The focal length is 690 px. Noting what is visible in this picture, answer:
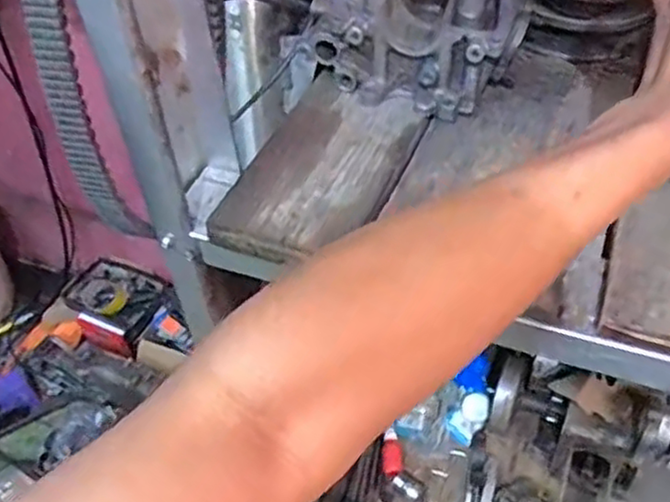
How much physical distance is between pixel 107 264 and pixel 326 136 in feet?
4.271

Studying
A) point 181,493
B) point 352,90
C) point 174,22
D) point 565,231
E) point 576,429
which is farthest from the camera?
point 576,429

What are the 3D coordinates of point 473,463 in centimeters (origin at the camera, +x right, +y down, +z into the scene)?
(19.3, 29.5, 94.5)

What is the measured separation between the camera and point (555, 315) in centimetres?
42.1

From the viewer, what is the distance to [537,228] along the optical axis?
30.7 centimetres

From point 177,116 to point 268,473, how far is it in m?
0.314

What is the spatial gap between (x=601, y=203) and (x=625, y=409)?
22.17 inches

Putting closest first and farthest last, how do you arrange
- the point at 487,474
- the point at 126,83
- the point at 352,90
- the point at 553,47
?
the point at 126,83, the point at 352,90, the point at 553,47, the point at 487,474

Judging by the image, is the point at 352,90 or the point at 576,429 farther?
the point at 576,429

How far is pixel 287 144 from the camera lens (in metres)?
0.524

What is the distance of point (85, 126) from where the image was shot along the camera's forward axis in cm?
41.8

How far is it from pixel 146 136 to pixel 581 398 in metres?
0.593

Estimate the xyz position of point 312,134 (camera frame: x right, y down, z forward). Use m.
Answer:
(-0.017, -0.089, 0.530)

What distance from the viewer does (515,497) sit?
892mm

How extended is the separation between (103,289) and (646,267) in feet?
4.814

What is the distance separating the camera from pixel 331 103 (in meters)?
0.563

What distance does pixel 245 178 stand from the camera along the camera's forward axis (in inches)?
19.73

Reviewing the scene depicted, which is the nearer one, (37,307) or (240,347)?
(240,347)

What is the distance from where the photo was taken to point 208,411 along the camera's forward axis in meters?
0.253

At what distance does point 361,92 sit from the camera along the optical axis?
56.0 cm

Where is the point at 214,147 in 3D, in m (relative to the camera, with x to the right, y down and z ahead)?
(-0.094, -0.080, 0.543)

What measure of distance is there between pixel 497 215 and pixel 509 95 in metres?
0.306

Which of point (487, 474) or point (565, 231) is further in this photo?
point (487, 474)
